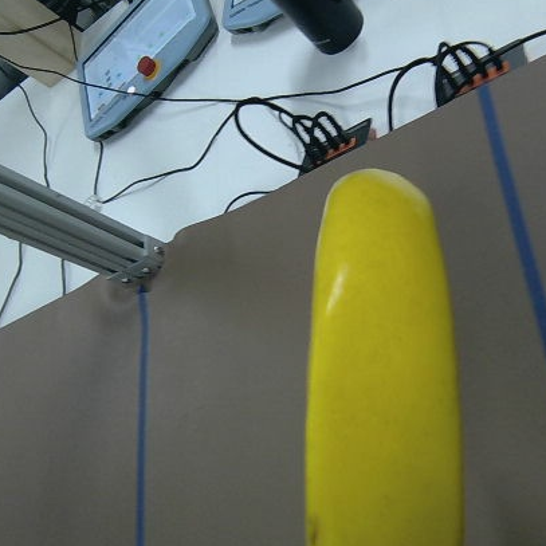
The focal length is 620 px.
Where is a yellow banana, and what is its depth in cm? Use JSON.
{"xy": [384, 472], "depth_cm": 12.1}
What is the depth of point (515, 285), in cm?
42.8
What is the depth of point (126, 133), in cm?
107.5
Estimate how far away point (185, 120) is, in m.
0.97
